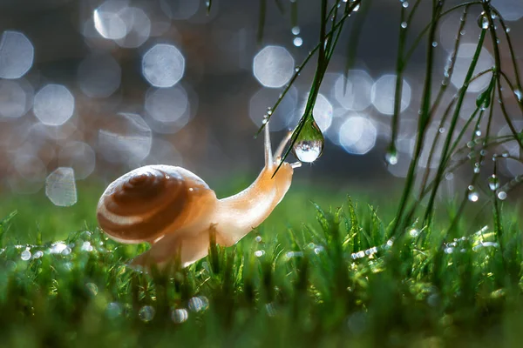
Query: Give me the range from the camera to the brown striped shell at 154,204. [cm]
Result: roughly 9.4 centimeters
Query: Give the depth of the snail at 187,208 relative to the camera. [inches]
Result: roughly 3.8 inches
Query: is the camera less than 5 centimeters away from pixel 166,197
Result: no
